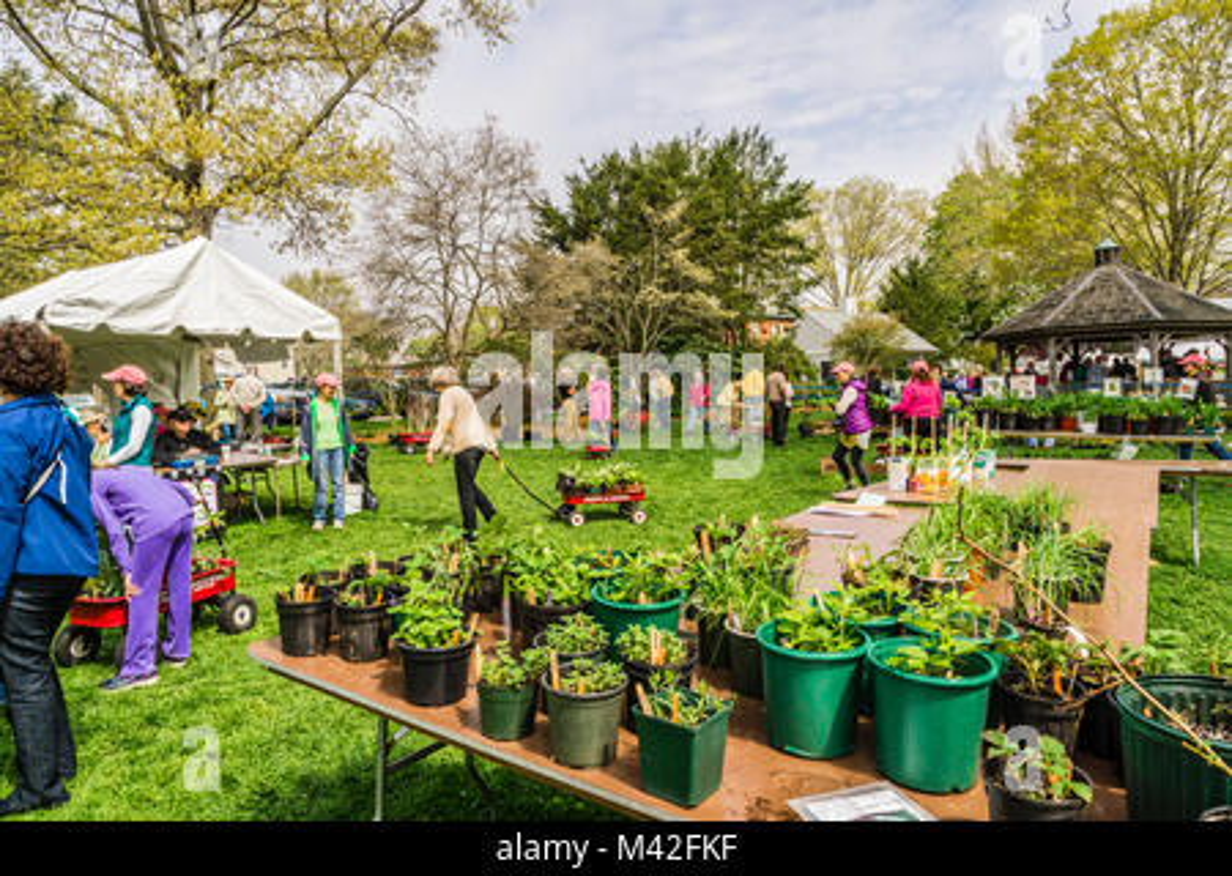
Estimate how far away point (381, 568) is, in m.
3.040
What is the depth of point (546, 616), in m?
2.465
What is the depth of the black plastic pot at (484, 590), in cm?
292.8
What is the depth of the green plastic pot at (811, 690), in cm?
179.5
